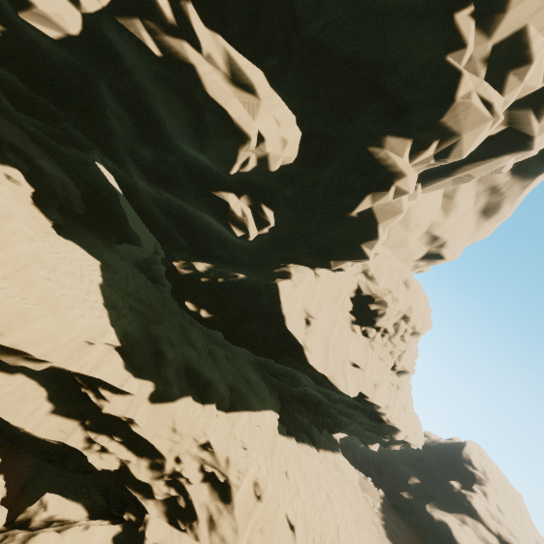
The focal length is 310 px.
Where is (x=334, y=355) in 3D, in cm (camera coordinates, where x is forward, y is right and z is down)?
(1506, 298, 400)

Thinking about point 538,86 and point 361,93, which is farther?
point 538,86

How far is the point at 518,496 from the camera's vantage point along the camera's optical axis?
207 feet

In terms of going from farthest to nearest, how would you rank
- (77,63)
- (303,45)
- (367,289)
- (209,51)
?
(367,289) > (303,45) > (77,63) > (209,51)

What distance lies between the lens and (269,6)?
10.8 metres

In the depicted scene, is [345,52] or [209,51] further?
[345,52]

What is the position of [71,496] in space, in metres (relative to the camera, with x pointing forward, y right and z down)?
(12.74, -8.21, 9.15)

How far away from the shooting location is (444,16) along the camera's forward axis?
11037 mm

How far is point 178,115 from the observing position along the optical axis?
37.3 ft

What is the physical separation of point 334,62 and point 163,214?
11.7 m

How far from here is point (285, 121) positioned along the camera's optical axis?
11.0m

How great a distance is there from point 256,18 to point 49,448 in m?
18.0

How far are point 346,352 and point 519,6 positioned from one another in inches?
609

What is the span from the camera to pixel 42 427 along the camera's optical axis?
10.8 meters

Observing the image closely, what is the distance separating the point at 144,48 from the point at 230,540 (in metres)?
19.0

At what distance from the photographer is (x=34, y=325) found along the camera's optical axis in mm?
9850

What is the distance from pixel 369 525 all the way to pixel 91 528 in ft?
89.3

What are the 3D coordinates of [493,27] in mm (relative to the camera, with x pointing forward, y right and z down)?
(11411, 8155, -9028)

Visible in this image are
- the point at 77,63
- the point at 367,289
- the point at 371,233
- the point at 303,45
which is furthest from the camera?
the point at 367,289

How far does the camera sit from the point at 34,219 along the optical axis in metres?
13.0

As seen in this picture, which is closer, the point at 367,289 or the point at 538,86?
the point at 538,86

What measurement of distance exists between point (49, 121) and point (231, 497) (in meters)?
18.1

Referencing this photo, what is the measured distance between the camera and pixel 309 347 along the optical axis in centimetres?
1376
